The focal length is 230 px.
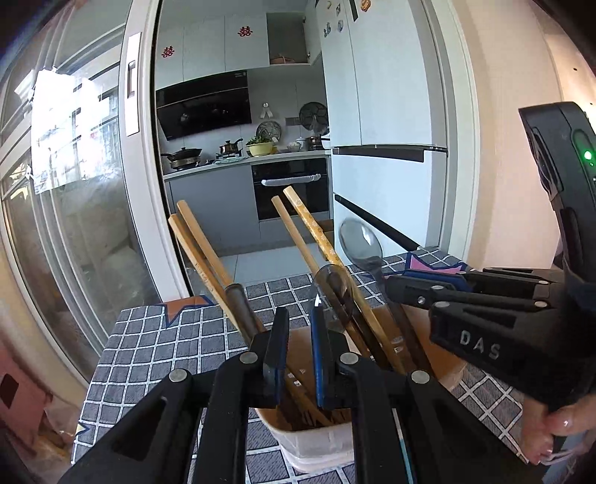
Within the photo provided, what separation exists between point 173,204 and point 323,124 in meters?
1.605

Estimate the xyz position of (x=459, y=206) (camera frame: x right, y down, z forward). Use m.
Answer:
(0.354, -0.107, 0.417)

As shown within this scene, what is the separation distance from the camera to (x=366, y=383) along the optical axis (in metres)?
0.064

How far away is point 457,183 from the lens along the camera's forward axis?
0.405 meters

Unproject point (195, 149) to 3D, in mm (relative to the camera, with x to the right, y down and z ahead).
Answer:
(-916, -921, 1711)

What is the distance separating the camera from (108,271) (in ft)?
1.491

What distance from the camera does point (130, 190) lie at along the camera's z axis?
0.311 m

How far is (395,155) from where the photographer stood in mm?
627

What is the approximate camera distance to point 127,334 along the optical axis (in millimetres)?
317

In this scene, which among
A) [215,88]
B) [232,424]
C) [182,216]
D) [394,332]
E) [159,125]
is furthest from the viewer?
[159,125]

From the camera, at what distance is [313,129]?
6.727ft

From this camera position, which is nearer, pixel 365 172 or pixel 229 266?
pixel 365 172

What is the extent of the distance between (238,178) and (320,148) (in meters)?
0.778

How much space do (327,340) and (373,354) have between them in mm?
79

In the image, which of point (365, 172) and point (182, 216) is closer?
point (182, 216)

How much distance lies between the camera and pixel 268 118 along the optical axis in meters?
1.924

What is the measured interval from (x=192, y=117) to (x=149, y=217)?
1.987m

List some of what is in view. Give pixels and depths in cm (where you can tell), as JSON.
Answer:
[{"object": "orange star", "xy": [174, 306], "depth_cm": 38.7}, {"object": "tan utensil holder", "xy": [309, 443], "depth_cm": 9.4}, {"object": "glass sliding door", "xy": [75, 186]}]
